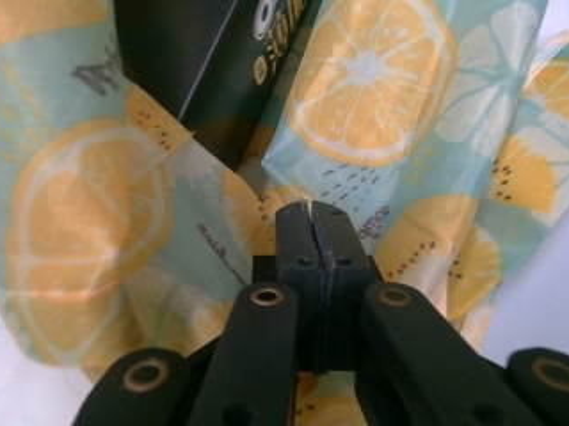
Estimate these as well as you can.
How far is it from the cloth located at [79, 205] over to point [278, 240], in metres?
Answer:
0.044
What's the distance between point [377, 306] and the box located at [185, 54], in metres?
Answer:
0.084
Tell me the distance between the camera and the cloth located at [79, 205]. I need it in metres.
Answer:
0.062
